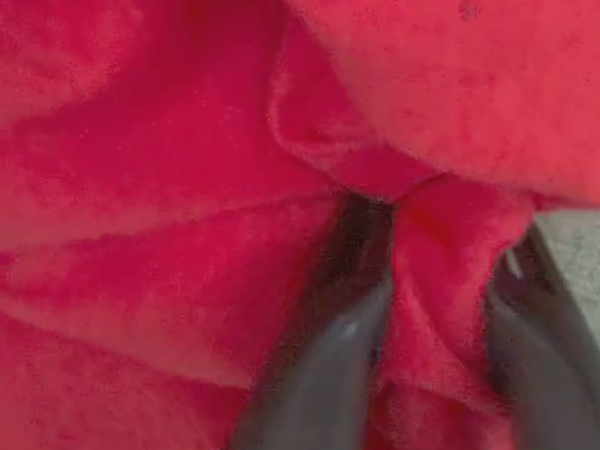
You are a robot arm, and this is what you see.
depth of point (73, 303) -> about 10.2cm
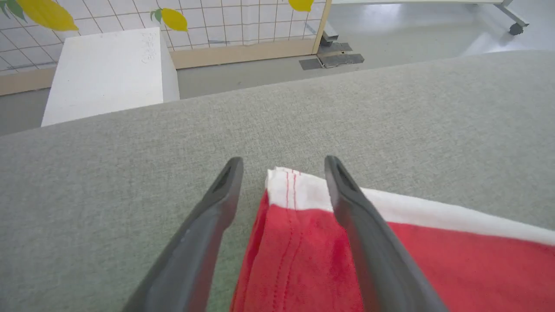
depth of point (76, 37) -> about 47.0cm
